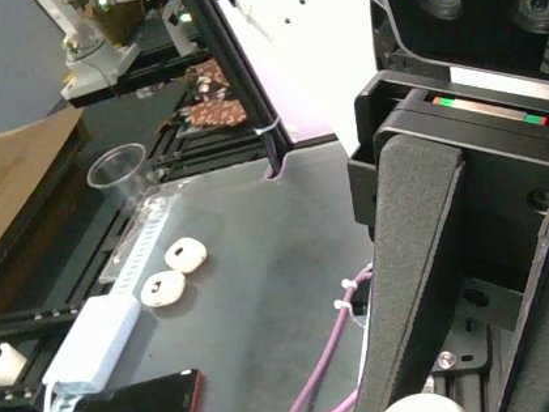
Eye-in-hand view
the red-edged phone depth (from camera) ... 60.1 centimetres
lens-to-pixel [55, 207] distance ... 275.0 centimetres
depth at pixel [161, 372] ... 63.2 centimetres
